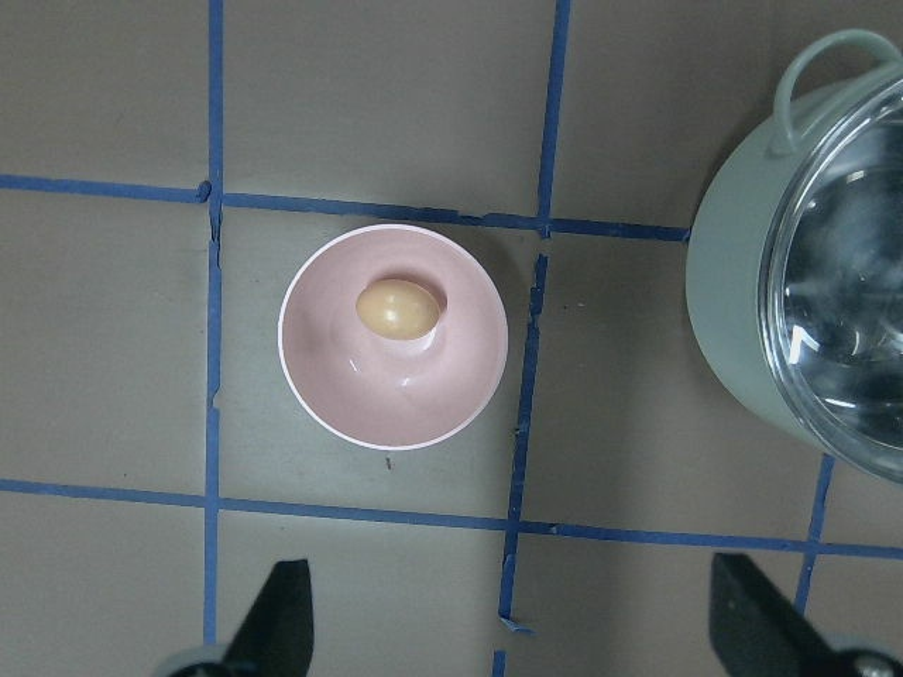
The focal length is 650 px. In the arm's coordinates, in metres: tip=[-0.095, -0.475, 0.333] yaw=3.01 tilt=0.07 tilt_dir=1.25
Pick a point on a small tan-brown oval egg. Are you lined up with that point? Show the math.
Small tan-brown oval egg: at (397, 309)
Where the gripper would land: (479, 348)
Gap right in the image: about -0.056 m
Gap up in the image: about 0.028 m
Image right, in the arm's axes = (cos(yaw), sin(yaw)) = (cos(3.01), sin(3.01)) = (-0.991, 0.131)
Image up, in the arm's axes = (-sin(yaw), cos(yaw)) = (-0.131, -0.991)
Move = gap right * image right + gap up * image up = -0.056 * (-0.991, 0.131) + 0.028 * (-0.131, -0.991) = (0.052, -0.035) m
Target = tip + move = (-0.095, -0.475) + (0.052, -0.035) = (-0.043, -0.510) m
Distance to move = sqrt(0.052^2 + (-0.035)^2) = 0.063 m
Lined up (within 0.02 m)? 0.063 >= 0.02, so no
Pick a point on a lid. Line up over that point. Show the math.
Lid: at (833, 261)
Where the gripper would land: (479, 348)
Gap right in the image: about 0.241 m
Gap up in the image: about 0.057 m
Image right, in the arm's axes = (cos(yaw), sin(yaw)) = (cos(3.01), sin(3.01)) = (-0.991, 0.131)
Image up, in the arm's axes = (-sin(yaw), cos(yaw)) = (-0.131, -0.991)
Move = gap right * image right + gap up * image up = 0.241 * (-0.991, 0.131) + 0.057 * (-0.131, -0.991) = (-0.246, -0.025) m
Target = tip + move = (-0.095, -0.475) + (-0.246, -0.025) = (-0.341, -0.500) m
Distance to move = sqrt((-0.246)^2 + (-0.025)^2) = 0.247 m
Lined up already (within 0.02 m)? 0.247 >= 0.02, so no
